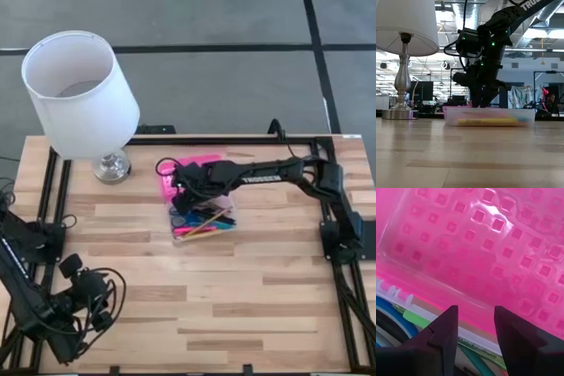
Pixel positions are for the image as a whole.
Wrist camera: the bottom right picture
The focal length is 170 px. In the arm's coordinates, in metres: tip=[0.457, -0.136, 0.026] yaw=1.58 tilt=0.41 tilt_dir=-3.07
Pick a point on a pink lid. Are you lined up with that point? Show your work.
Pink lid: pixel (502, 250)
Spot straight below the gripper: (474, 307)
Error right in the image ~ 0.024 m
Error up in the image ~ 0.048 m
Image right, in the arm's axes = (cos(yaw), sin(yaw)) = (cos(1.58), sin(1.58)) = (-0.009, 1.000)
Image up, in the arm's axes = (-sin(yaw), cos(yaw)) = (-1.000, -0.009)
Move = error right * image right + error up * image up = 0.024 * (-0.009, 1.000) + 0.048 * (-1.000, -0.009) = (-0.048, 0.024) m
Goal = tip + move = (0.457, -0.136) + (-0.048, 0.024) = (0.409, -0.112) m
Distance to move = sqrt((-0.048)**2 + 0.024**2) = 0.054 m
Lined up (within 0.02 m)? 0.054 >= 0.02, so no
